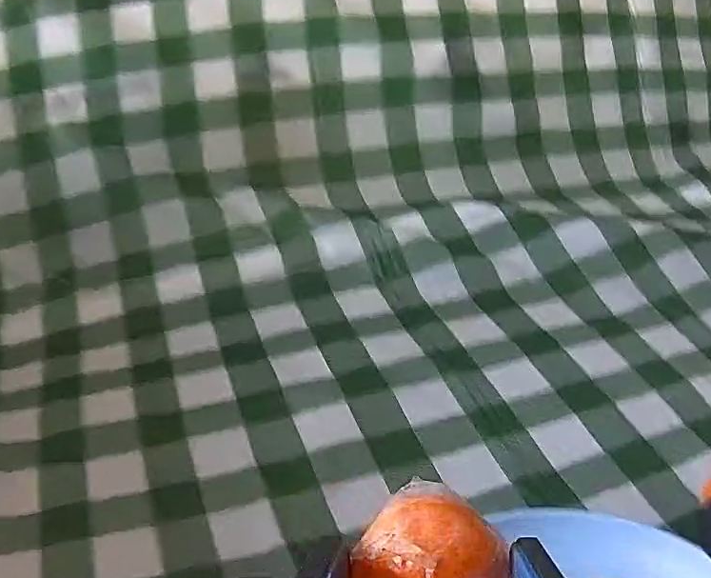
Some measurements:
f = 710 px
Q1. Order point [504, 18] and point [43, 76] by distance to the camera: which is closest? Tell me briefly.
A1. Point [43, 76] is closest.

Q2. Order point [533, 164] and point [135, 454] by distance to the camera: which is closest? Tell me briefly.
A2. Point [135, 454] is closest.

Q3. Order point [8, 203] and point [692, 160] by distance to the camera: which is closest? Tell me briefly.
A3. Point [8, 203] is closest.

